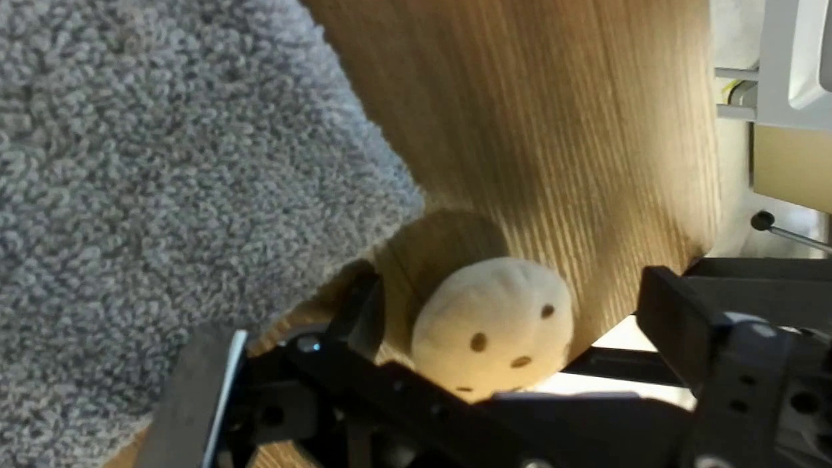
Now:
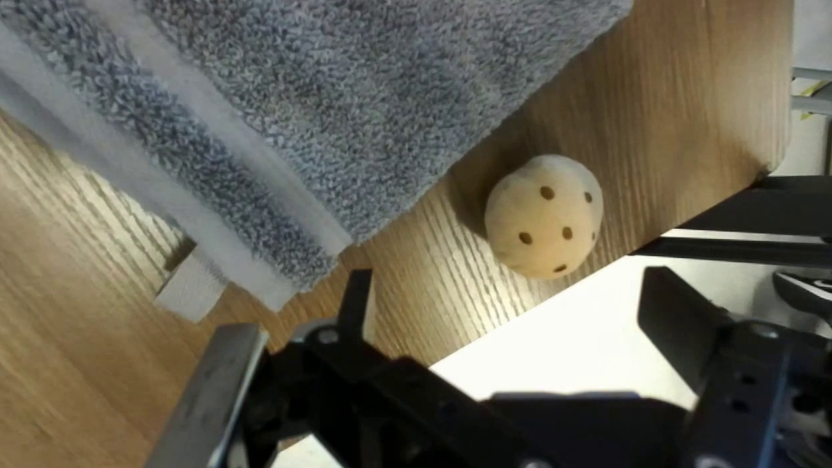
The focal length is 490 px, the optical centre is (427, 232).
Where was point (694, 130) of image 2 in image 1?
[615, 226]
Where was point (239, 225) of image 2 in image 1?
out of view
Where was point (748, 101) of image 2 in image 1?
[674, 183]
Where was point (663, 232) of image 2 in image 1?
[594, 341]
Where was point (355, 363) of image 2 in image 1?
on the gripper
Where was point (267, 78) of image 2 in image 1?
out of view
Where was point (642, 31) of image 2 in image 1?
[539, 127]
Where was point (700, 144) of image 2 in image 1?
[624, 239]
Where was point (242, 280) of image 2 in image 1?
out of view
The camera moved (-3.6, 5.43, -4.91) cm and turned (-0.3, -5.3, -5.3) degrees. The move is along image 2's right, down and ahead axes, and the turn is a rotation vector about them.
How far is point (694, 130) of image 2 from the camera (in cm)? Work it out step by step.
In image 1: (615, 226)
Lens distortion: small
Without the rotation = (615, 226) rotated by (0.3, 5.3, 5.3) degrees = (669, 243)
Parallax in y = 243 - 130 = 113 px
Pixels from centre = 243 - 232 = 11 px
Depth = (focal length × move down - pixels from centre × move ahead) / parallax = (490 × 5.43 - 11 × (-4.91)) / 113 = (2660.7 - (-54.01)) / 113 = 2714.71 / 113 = 24.0 cm
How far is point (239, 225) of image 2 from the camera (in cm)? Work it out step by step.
In image 1: out of view, so can't triangulate
Depth by eye ≈ 15.6 cm
